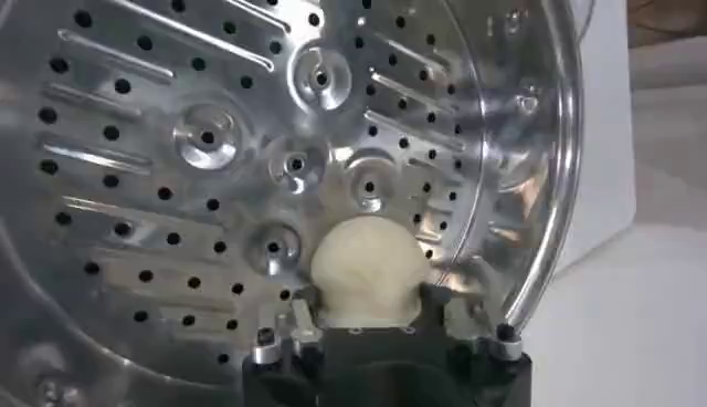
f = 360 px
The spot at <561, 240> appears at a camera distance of 211mm.
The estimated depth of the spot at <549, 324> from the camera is 483mm.
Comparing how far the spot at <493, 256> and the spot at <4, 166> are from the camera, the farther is the spot at <493, 256>.
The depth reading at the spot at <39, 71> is 158mm.
